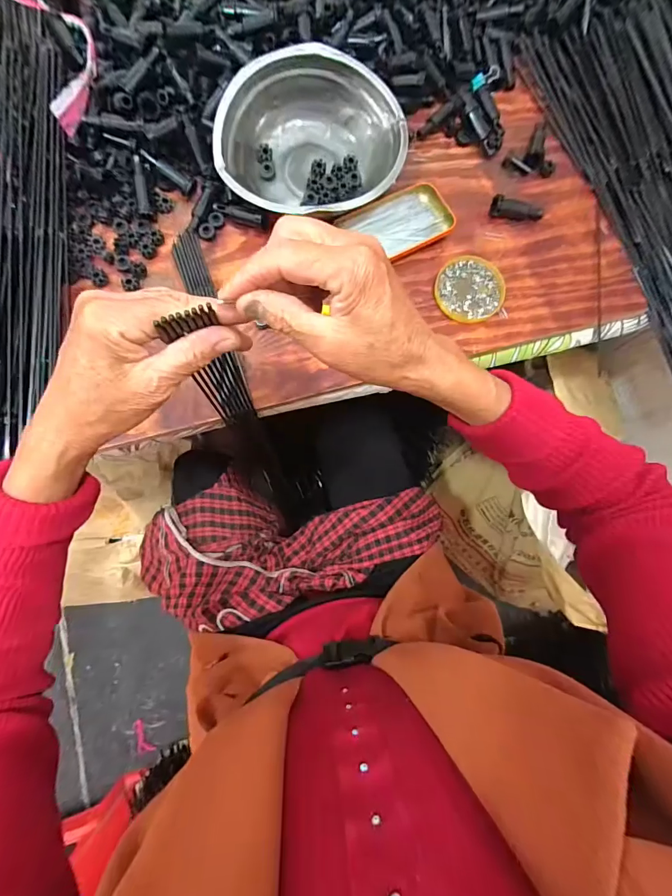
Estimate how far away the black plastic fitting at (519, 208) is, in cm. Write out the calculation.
Endpoints: (490, 205), (544, 213)
Physical span ≈ 7.0 cm
Span in the image = √((544 − 490)² + (213 − 205)²) = 55 px
Focal length ≈ 400 px
Depth = focal length × physical span / span in the image = 400 × 7.0 / 55 = 50.9 cm
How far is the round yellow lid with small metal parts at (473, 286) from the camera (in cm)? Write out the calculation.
Endpoints: (433, 290), (506, 290)
Physical span ≈ 9.0 cm
Span in the image = 506 − 433 = 73 px
Depth = focal length × physical span / span in the image = 400 × 9.0 / 73 = 49.3 cm
